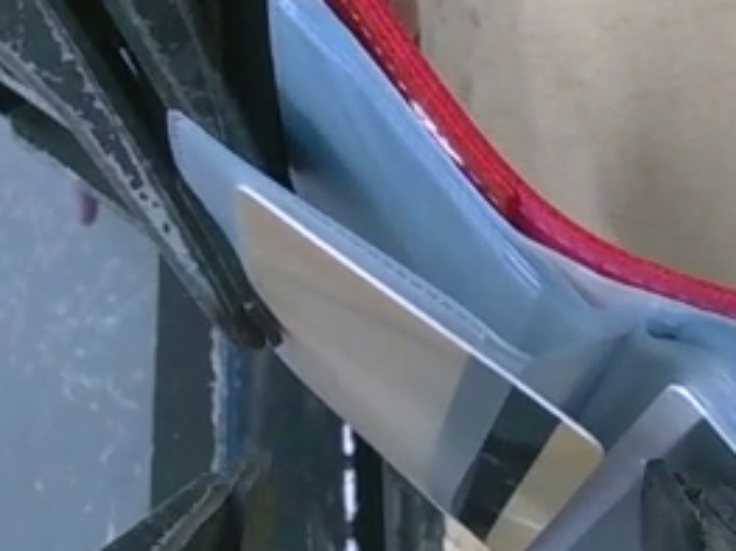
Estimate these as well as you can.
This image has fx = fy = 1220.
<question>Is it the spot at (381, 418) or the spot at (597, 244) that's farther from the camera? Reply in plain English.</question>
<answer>The spot at (381, 418) sits farther back.</answer>
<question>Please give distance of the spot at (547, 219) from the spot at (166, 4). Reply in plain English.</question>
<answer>Somewhere around 70mm.</answer>
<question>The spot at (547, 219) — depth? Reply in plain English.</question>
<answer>Roughly 137mm.</answer>
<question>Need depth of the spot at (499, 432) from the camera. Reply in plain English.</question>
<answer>Approximately 143mm.</answer>
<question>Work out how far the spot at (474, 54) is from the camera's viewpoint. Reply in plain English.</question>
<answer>316mm, roughly.</answer>
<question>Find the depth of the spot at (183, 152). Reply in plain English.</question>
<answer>The camera is 174mm from the spot at (183, 152).</answer>
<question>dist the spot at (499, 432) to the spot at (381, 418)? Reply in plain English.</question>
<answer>Approximately 25mm.</answer>
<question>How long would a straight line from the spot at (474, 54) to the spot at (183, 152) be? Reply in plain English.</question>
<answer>Looks like 157mm.</answer>
